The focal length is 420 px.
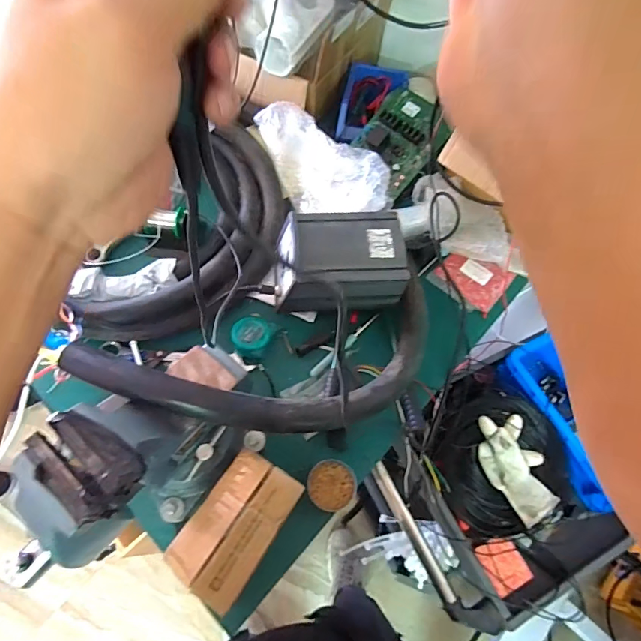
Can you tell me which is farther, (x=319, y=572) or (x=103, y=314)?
(x=319, y=572)

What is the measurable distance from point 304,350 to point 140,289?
0.280m

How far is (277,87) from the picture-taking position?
0.833 m

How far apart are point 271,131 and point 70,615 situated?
147.3 centimetres

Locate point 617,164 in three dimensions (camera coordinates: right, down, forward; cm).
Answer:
(7.9, -4.2, 11.4)

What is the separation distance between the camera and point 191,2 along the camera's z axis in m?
0.126

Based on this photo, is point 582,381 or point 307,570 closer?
point 582,381

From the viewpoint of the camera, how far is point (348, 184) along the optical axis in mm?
748

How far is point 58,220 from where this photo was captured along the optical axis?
0.458ft

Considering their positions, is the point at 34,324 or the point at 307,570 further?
the point at 307,570

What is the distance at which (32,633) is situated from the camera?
1.203 metres

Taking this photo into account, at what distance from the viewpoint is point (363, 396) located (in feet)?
1.771

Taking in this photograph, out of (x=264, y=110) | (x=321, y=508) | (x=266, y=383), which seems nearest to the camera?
(x=321, y=508)

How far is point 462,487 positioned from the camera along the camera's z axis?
0.709 metres

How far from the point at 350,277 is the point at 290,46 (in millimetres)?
496

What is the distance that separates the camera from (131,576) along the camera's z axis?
50.72 inches

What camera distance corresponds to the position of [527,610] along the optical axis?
62.3 centimetres

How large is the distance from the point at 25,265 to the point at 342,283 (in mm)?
505

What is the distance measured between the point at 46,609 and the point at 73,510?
1.259 m

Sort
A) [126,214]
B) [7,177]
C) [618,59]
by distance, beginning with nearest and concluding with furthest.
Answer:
[618,59] → [7,177] → [126,214]

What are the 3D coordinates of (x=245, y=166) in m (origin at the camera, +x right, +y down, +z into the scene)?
(-0.145, -0.297, 0.800)

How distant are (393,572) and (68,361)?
1135 mm

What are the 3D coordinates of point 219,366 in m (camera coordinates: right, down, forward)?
(-0.127, 0.057, 0.520)
